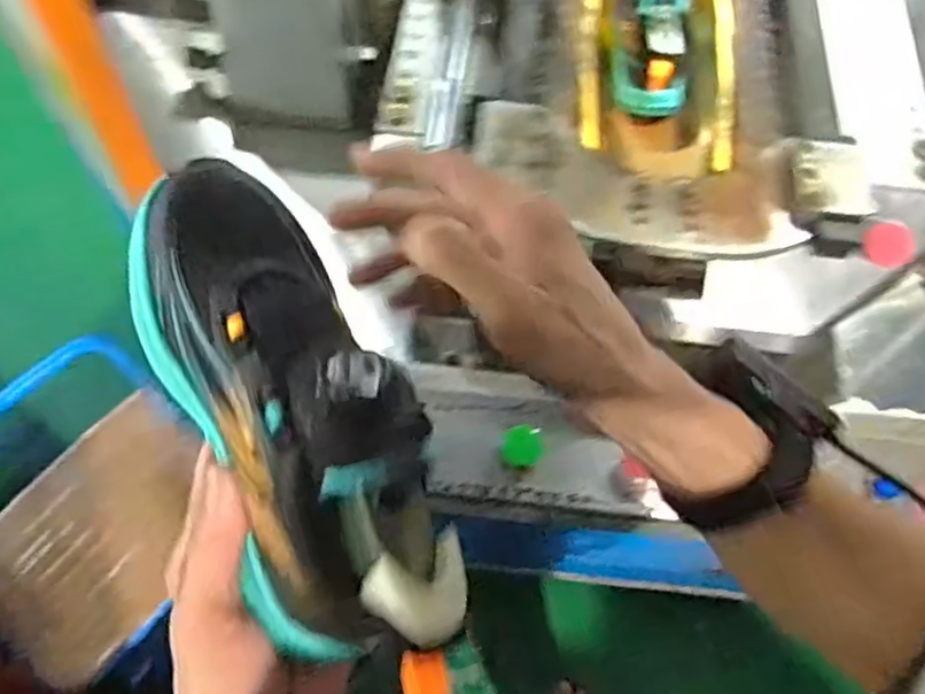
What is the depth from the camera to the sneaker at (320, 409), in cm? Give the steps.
Opposite edges: (219, 159), (417, 648)
Physical size parallel to the image plane ≈ 20.5 cm
Size in the image = √((417 − 219)² + (648 − 159)²) = 528 px
Focal length ≈ 780 px
Depth = focal length × physical size / size in the image = 780 × 20.5 / 528 = 30.3 cm
